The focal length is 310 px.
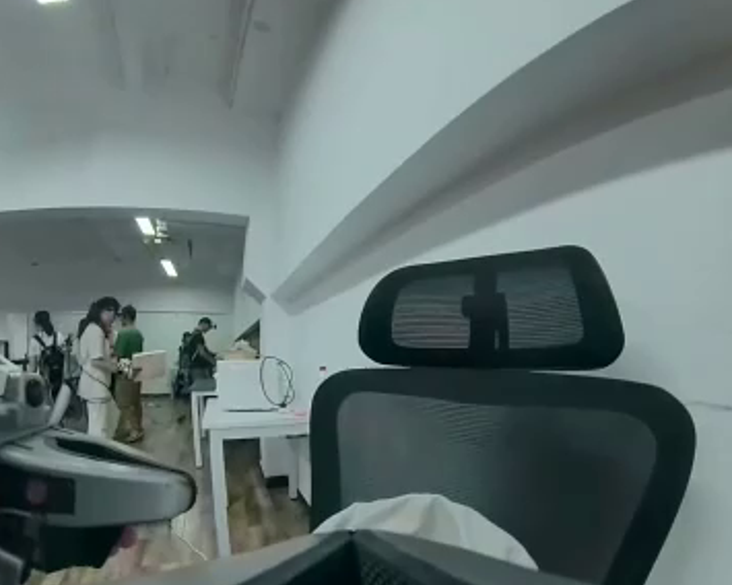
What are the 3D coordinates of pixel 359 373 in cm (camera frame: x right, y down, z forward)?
(-1.0, 12.8, 48.1)

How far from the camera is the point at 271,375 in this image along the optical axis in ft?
4.677

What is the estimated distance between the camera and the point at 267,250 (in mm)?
2311

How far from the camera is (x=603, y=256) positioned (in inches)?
16.59

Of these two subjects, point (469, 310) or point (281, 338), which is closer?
point (469, 310)

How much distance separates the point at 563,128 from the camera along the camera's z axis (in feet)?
1.652

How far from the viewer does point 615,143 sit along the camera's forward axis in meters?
0.413

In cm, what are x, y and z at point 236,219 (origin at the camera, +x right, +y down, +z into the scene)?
(-99.9, -59.4, 236.3)

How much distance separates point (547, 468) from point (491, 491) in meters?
0.079

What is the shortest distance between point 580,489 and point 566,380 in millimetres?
131

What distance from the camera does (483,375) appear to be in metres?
0.394

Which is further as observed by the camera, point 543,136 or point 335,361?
point 335,361

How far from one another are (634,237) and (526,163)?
26.8 centimetres

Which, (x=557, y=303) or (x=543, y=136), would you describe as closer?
(x=557, y=303)

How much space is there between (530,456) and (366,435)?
0.788 ft

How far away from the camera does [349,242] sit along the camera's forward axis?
3.954 ft

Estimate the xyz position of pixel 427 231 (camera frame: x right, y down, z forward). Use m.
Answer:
(0.166, -0.168, 0.853)

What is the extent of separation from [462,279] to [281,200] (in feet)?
5.937

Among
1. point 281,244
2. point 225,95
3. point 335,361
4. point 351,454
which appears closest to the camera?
point 351,454

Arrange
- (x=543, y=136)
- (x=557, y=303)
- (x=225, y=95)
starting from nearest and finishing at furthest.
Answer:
(x=557, y=303)
(x=543, y=136)
(x=225, y=95)

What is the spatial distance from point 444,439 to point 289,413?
109.2 centimetres

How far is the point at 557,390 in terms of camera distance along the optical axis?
33.0 centimetres

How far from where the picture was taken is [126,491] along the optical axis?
102 millimetres
